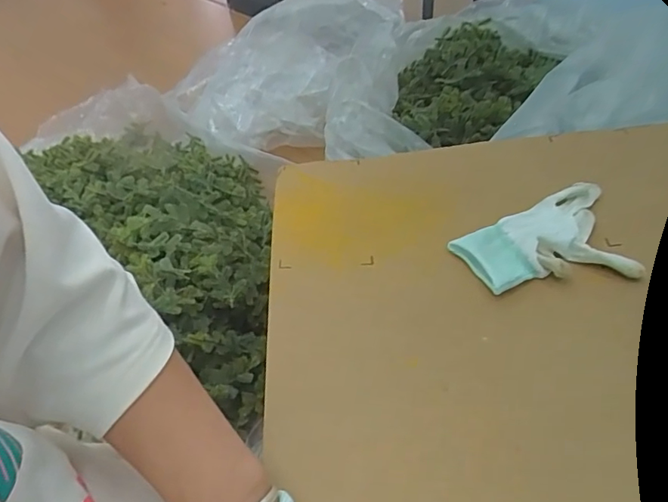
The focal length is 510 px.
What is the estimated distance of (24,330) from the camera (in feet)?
0.96

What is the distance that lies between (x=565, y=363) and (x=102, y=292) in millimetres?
357

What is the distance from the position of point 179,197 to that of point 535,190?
62.4 cm

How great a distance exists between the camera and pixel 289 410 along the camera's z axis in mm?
402

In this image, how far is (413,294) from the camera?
478 mm

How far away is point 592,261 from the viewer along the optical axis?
481 millimetres

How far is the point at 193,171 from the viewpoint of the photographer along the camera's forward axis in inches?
40.89

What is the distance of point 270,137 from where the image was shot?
1.28 metres

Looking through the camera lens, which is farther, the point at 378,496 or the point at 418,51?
the point at 418,51

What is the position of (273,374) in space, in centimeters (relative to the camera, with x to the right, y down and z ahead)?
(-5.0, 10.2, 42.3)

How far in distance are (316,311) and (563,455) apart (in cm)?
22.8

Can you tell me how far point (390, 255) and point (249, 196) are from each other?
605mm

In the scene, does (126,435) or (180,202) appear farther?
(180,202)

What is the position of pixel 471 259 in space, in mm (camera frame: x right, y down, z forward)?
(134, 8, 495)

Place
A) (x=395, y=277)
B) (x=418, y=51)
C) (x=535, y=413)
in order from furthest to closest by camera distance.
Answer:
(x=418, y=51)
(x=395, y=277)
(x=535, y=413)

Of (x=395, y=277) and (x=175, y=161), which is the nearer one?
(x=395, y=277)

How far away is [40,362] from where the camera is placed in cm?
29.4

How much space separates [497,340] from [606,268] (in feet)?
0.44

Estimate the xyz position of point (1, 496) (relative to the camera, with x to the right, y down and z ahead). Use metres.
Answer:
(-0.155, 0.114, 0.237)

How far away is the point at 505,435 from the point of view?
0.38 metres

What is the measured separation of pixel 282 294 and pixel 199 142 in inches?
31.10

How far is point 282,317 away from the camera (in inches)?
18.34

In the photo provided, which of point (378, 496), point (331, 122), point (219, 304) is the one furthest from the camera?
point (331, 122)
